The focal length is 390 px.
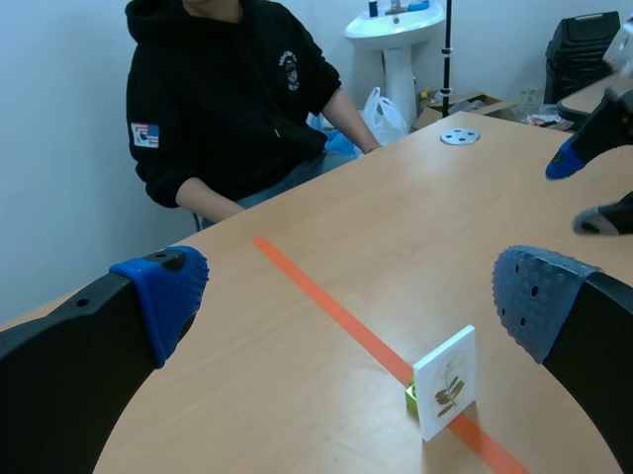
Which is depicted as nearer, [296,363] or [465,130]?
[296,363]

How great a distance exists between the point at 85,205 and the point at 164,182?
0.712ft

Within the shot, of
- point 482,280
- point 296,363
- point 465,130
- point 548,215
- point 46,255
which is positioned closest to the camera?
point 296,363

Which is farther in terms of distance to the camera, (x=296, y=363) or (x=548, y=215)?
(x=548, y=215)

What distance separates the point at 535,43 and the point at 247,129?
2111 mm

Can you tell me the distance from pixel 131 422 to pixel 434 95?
98.54 inches

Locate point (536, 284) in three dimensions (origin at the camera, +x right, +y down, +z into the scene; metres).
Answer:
(0.055, 0.010, 0.098)

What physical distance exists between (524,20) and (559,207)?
7.089ft

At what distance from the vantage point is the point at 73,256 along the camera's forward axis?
90.3cm

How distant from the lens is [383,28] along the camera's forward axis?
211.6 centimetres

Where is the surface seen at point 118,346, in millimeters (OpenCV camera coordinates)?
(-42, 21, 80)

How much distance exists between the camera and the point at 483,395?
0.34 metres

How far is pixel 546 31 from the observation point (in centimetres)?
215.0

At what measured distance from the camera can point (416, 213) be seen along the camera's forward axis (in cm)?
58.6

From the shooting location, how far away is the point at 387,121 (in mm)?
1976

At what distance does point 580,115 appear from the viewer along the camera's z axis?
2.445ft

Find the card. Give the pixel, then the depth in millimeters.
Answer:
(447, 381), 303 millimeters

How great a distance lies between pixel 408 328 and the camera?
1.363 feet
